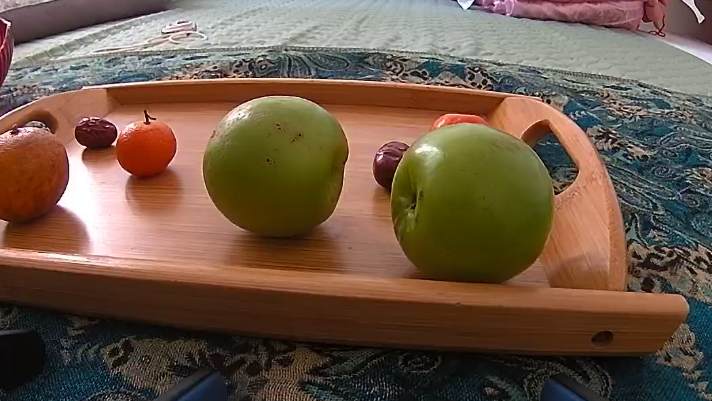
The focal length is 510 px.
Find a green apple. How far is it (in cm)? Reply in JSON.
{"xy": [471, 202], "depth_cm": 16.0}
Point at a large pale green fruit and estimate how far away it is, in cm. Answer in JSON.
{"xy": [276, 167], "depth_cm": 18.1}
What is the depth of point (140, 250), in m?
0.201
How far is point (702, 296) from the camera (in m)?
0.189
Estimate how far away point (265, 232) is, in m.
0.199
